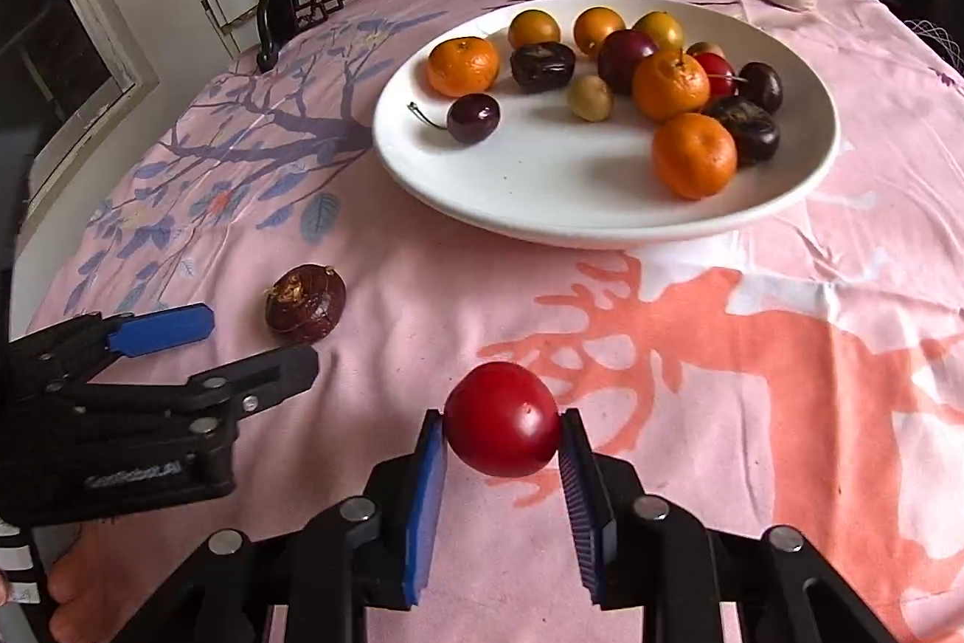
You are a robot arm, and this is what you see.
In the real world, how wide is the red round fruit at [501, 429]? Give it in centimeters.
3.2 cm

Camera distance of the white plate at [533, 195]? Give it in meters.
0.206 m

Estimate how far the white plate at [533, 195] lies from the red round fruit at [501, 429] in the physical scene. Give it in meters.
0.127 m

